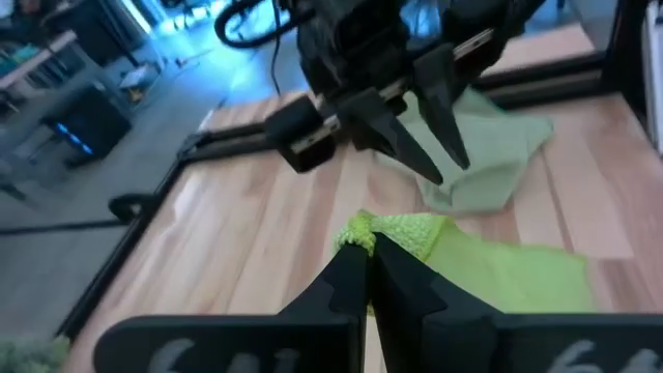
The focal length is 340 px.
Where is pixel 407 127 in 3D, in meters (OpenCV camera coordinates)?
(0.096, -0.082, 0.442)

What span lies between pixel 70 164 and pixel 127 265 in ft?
10.460

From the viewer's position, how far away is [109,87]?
3.101 m

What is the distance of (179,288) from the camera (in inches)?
18.37

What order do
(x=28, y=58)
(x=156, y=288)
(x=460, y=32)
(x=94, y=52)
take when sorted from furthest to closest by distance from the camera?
(x=94, y=52) > (x=28, y=58) > (x=156, y=288) > (x=460, y=32)

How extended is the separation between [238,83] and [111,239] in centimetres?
159.1

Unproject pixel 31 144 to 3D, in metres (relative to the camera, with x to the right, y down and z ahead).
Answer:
(-2.506, -0.375, 2.744)

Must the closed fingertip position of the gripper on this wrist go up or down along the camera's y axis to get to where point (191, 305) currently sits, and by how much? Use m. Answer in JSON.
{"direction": "down", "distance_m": 0.133}

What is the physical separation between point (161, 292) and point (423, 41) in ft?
1.525

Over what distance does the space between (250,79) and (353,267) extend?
3046 millimetres

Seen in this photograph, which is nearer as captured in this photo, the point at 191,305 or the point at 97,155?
the point at 191,305

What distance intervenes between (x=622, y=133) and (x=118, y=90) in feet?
12.377

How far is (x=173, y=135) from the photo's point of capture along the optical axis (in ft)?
8.745

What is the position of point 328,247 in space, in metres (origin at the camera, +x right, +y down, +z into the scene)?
(-0.007, 0.072, 0.422)

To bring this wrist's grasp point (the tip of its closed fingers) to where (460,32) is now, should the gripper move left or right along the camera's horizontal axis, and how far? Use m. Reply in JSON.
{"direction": "right", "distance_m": 0.080}

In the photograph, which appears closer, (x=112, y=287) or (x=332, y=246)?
(x=332, y=246)

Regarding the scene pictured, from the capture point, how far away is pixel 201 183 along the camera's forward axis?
624mm

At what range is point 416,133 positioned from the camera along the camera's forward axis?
0.430 metres

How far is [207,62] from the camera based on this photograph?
11.732 feet

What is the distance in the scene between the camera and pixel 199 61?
3.705 metres

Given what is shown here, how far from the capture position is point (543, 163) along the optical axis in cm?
39.3

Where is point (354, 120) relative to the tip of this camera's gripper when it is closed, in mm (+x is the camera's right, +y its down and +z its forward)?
(4, -67, 121)

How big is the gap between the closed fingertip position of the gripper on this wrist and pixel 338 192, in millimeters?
373

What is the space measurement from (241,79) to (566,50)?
2807 millimetres

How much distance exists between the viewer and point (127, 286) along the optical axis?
1.668 feet

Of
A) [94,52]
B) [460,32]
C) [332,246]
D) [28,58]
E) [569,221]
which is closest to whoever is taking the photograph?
[460,32]

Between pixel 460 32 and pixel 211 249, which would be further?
pixel 211 249
